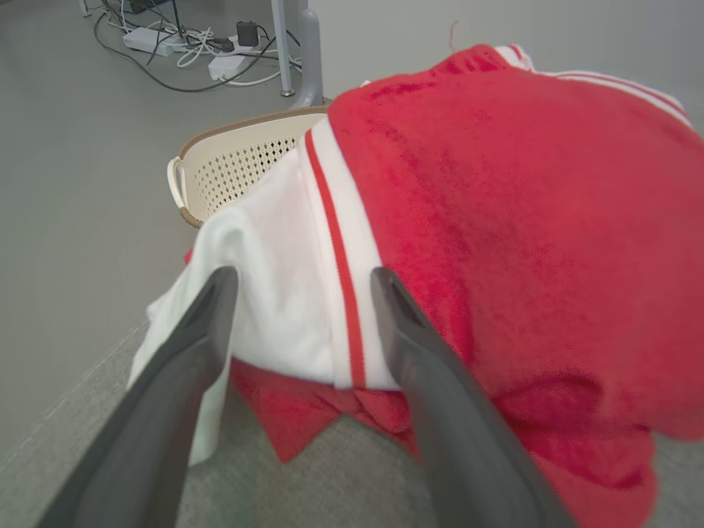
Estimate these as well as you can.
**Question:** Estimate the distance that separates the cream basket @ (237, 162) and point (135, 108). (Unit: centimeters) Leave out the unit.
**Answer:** 49.7

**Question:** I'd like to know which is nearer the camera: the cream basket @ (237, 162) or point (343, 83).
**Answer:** cream basket @ (237, 162)

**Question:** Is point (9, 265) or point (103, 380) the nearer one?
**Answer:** point (103, 380)

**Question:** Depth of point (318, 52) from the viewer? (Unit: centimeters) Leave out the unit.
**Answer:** 73.3

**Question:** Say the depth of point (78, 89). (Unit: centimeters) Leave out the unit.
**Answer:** 93.0

